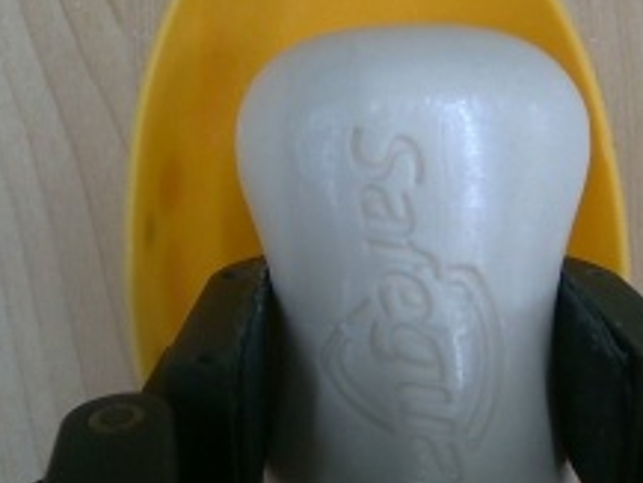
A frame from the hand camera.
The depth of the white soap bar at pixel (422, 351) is 77 millimetres.
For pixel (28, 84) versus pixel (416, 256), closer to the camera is pixel (416, 256).
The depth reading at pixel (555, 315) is 87 millimetres.
